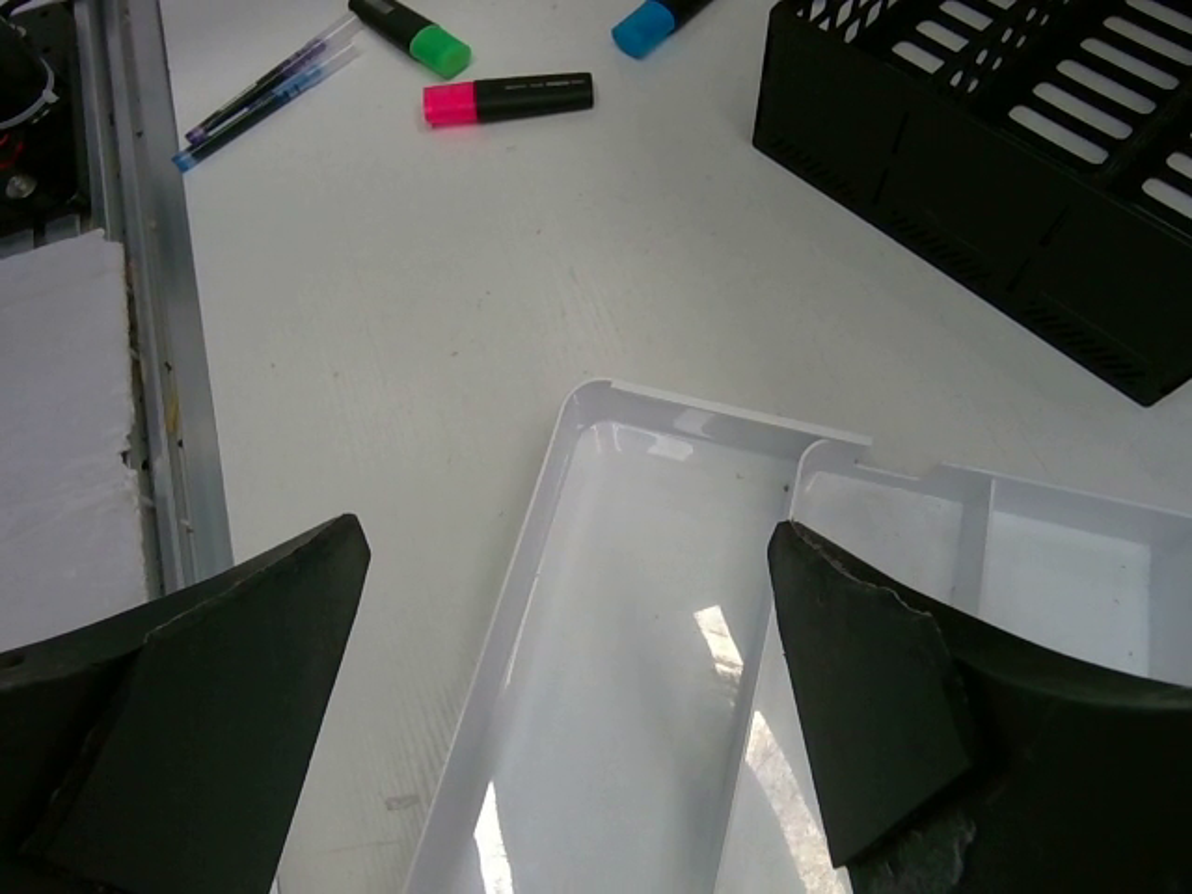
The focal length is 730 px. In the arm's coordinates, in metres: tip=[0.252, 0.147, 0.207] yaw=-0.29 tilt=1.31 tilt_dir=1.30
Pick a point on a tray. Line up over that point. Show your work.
Tray: at (626, 758)
Spot straight below the gripper: (608, 669)
Gap right in the image ≈ 0.008 m
Gap up in the image ≈ -0.037 m
Image right, in the arm's axes = (cos(yaw), sin(yaw)) = (cos(-0.29), sin(-0.29)) = (0.958, -0.286)
Image up, in the arm's axes = (-sin(yaw), cos(yaw)) = (0.286, 0.958)
Move = gap right · image right + gap up · image up = 0.008 · (0.958, -0.286) + (-0.037) · (0.286, 0.958) = (-0.003, -0.038) m
Goal = tip + move = (0.252, 0.147) + (-0.003, -0.038) = (0.249, 0.109) m
Length of the move = √((-0.003)² + (-0.038)²) = 0.038 m
Lined up before the move (within 0.02 m)? 0.038 ≥ 0.02, so no
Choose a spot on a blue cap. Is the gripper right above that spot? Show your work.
Blue cap: at (636, 45)
Spot straight below the gripper: (608, 669)
Gap right in the image ≈ 0.019 m
Gap up in the image ≈ 0.375 m
Image right, in the arm's axes = (cos(yaw), sin(yaw)) = (cos(-0.29), sin(-0.29)) = (0.958, -0.286)
Image up, in the arm's axes = (-sin(yaw), cos(yaw)) = (0.286, 0.958)
Move = gap right · image right + gap up · image up = 0.019 · (0.958, -0.286) + 0.375 · (0.286, 0.958) = (0.125, 0.354) m
Goal = tip + move = (0.252, 0.147) + (0.125, 0.354) = (0.377, 0.501) m
Length of the move = √(0.125² + 0.354²) = 0.375 m
Lined up (within 0.02 m)? 0.375 ≥ 0.02, so no
